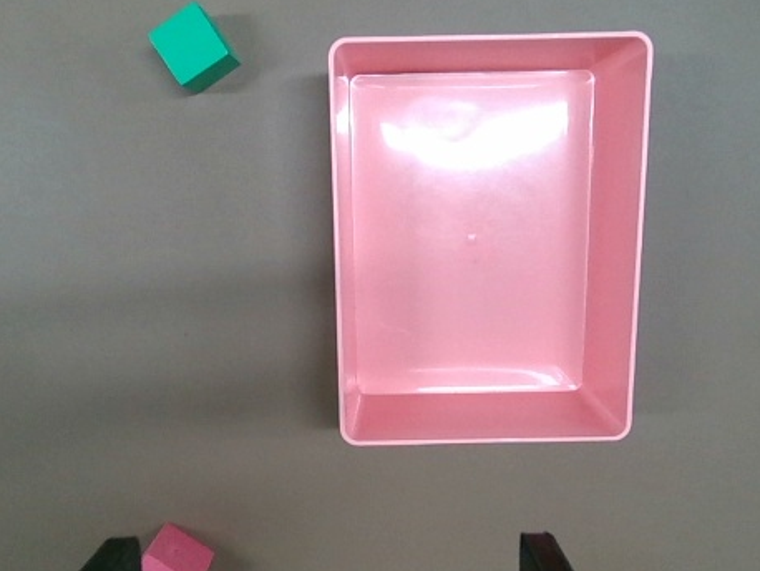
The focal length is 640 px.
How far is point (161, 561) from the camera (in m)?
0.610
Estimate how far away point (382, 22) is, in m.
0.559
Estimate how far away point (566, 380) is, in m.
0.623
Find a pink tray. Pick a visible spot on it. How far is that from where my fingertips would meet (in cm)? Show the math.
Where the fingertips would meet: at (331, 543), depth ≈ 16.4 cm
Pink tray: at (490, 153), depth ≈ 58.0 cm
Forward = object depth − fingertip depth = 58.0 − 16.4 = 41.6 cm
Right of the fingertips ≈ 11.6 cm
Down from the fingertips ≈ -20.1 cm
Distance = √(forward² + right² + down²) = √(41.6² + 11.6² + (-20.1)²) = 47.6 cm
